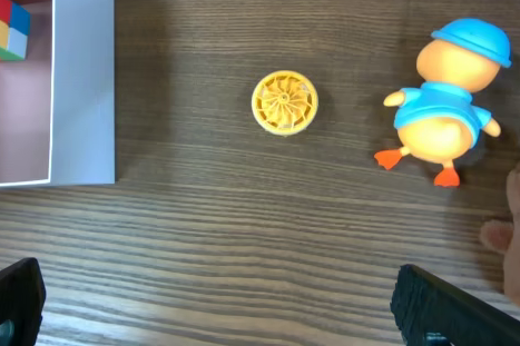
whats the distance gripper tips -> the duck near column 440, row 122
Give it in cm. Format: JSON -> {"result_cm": 21.1}
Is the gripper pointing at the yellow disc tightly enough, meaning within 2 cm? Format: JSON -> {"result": false}
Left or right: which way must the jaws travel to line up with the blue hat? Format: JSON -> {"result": "right"}
